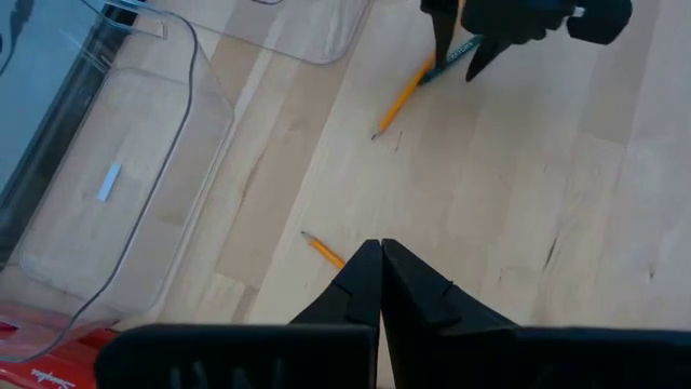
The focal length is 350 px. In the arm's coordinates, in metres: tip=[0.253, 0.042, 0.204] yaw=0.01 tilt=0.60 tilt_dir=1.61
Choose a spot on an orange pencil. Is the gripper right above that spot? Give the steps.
Orange pencil: pixel (313, 241)
Spot straight below the gripper: (365, 277)
Error right in the image ≈ -0.047 m
Error up in the image ≈ 0.032 m
Image right, in the arm's axes = (cos(yaw), sin(yaw)) = (cos(0.01), sin(0.01)) = (1.000, 0.010)
Image up, in the arm's axes = (-sin(yaw), cos(yaw)) = (-0.010, 1.000)
Move = error right × image right + error up × image up = -0.047 × (1.000, 0.010) + 0.032 × (-0.010, 1.000) = (-0.047, 0.032) m
Goal = tip + move = (0.253, 0.042) + (-0.047, 0.032) = (0.206, 0.074) m
Distance to move = √((-0.047)² + 0.032²) = 0.057 m
Lined up (within 0.02 m)? 0.057 ≥ 0.02, so no
